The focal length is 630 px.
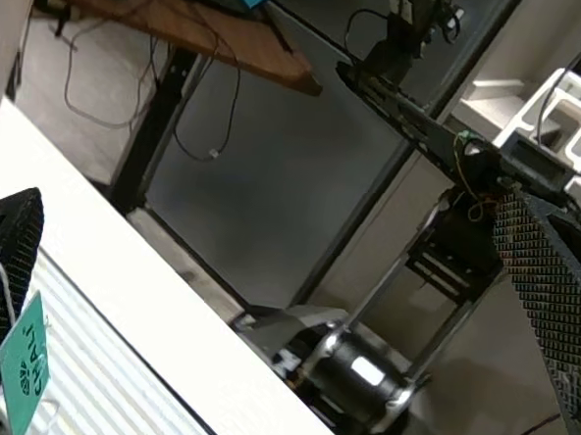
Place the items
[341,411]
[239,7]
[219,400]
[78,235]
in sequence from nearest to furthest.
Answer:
[219,400], [78,235], [341,411], [239,7]

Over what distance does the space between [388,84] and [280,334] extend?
0.598m

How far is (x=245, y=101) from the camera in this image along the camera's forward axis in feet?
5.087

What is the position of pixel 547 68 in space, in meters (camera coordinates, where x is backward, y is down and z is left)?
(-1.688, -0.380, -0.645)

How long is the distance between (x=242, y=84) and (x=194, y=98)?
0.491ft

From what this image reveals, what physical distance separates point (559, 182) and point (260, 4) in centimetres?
65.8

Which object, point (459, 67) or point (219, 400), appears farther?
point (459, 67)

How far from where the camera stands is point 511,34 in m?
1.392

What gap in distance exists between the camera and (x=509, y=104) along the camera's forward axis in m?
1.531

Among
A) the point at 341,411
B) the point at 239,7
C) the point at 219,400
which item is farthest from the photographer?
the point at 239,7

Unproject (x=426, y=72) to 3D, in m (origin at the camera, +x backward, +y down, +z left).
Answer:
(-1.361, -0.303, -0.278)

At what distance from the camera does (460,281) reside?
43.21 inches

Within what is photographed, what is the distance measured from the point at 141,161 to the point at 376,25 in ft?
1.929

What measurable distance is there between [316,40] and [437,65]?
0.272 m

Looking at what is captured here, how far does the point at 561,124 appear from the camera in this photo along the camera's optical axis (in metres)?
1.106

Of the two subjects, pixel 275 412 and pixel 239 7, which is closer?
pixel 275 412

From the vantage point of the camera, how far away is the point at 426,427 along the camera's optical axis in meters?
1.350

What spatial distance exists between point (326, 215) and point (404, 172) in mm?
201

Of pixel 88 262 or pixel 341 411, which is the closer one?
pixel 88 262

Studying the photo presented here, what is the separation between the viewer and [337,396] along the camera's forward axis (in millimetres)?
1090

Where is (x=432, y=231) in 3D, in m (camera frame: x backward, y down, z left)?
(-1.109, 0.025, -0.237)

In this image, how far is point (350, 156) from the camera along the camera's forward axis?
4.708 feet

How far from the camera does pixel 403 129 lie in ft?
4.036
